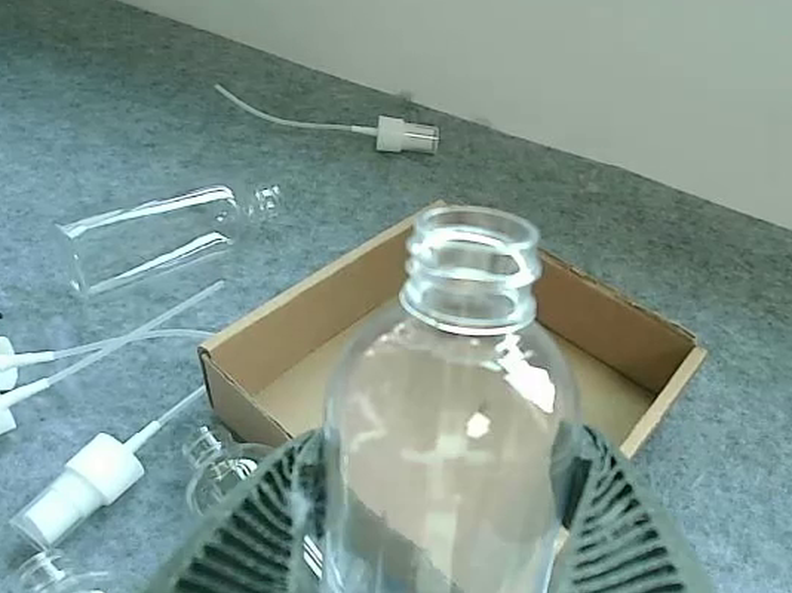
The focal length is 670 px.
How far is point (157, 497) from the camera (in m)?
0.258
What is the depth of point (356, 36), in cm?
49.9
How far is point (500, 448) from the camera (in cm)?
10.5
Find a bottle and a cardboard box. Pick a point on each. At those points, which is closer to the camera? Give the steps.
Bottle: at (114, 248), depth ≈ 34.0 cm
Cardboard box: at (270, 362), depth ≈ 29.2 cm
Depths: 29.2 < 34.0
Closer to the camera: cardboard box
